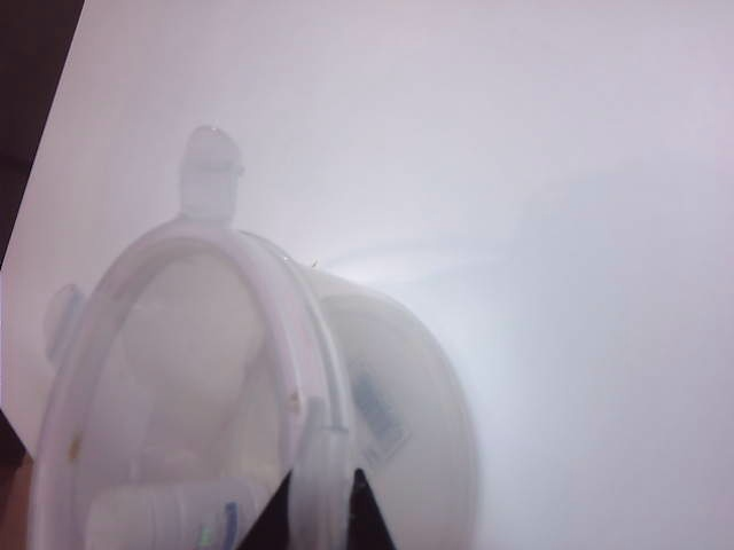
(1) Estimate the true distance between point (715, 315) and point (94, 107). Tell me briefly.
Solution: Just about 54.5 cm.
(2) How far apart are point (240, 87) and point (569, 21) in real space, point to point? Tell me briefly.
Solution: 20.9 cm or so.
(3) What's the range from the camera to point (131, 45)? Tell me briefly.
Solution: 47.2 cm from the camera.
